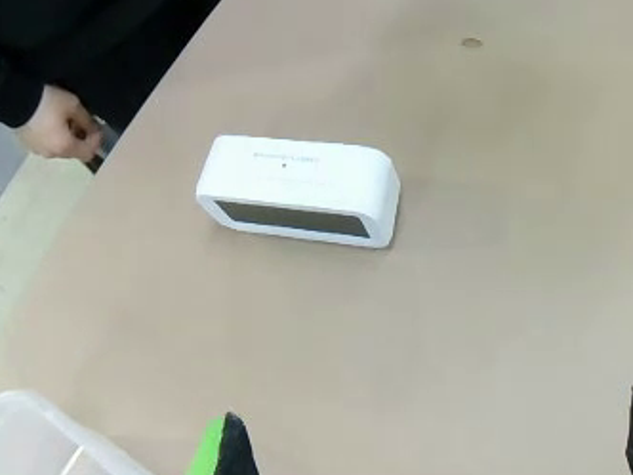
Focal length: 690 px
**Camera distance of the plain white rectangular clock?**
17.7 inches.

**real length of the plain white rectangular clock?**
5.4 inches.

